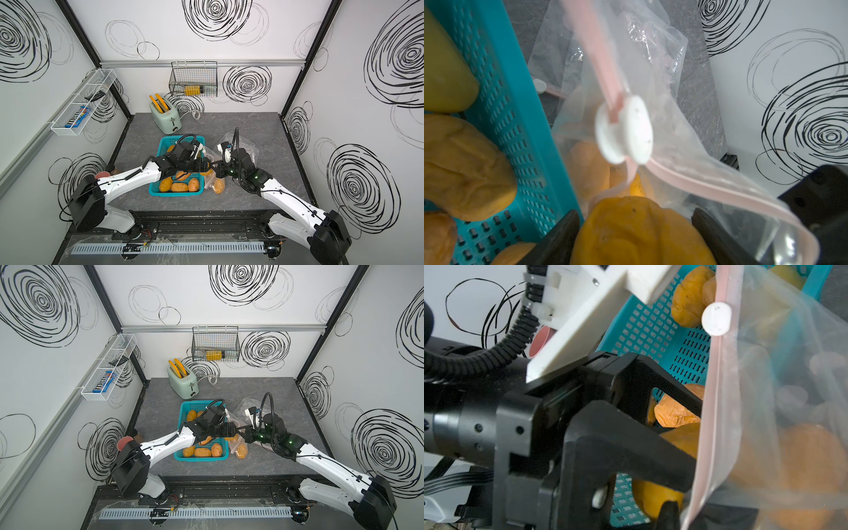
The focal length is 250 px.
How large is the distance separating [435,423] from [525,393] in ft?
0.190

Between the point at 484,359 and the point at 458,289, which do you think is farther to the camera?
the point at 458,289

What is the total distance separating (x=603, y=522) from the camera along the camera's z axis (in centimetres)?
10.2

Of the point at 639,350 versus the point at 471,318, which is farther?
the point at 471,318

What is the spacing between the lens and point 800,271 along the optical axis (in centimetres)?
23.8

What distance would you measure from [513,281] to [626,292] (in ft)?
1.995

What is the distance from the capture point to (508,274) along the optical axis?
0.605m

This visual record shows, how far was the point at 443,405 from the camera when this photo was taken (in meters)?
0.128

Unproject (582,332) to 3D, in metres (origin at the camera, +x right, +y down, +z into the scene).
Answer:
(-0.023, -0.027, 0.113)

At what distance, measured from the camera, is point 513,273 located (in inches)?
23.95

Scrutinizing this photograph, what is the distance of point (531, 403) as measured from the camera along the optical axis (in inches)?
3.68

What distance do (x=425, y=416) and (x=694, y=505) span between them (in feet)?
0.405

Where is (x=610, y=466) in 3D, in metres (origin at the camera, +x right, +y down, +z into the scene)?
(-0.007, 0.021, 0.086)

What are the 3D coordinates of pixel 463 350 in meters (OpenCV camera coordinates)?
(-0.086, -0.023, 0.142)

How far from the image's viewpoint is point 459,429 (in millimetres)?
127

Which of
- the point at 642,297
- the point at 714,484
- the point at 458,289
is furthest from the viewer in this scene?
the point at 458,289

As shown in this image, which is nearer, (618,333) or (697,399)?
(697,399)

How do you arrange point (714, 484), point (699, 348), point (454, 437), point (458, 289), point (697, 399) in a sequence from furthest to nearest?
point (458, 289)
point (699, 348)
point (697, 399)
point (454, 437)
point (714, 484)

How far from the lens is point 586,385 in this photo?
127mm

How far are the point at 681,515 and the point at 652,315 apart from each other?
0.339 m

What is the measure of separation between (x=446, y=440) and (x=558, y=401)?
0.199ft

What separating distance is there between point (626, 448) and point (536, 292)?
0.272 feet

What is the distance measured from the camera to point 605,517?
0.102 meters
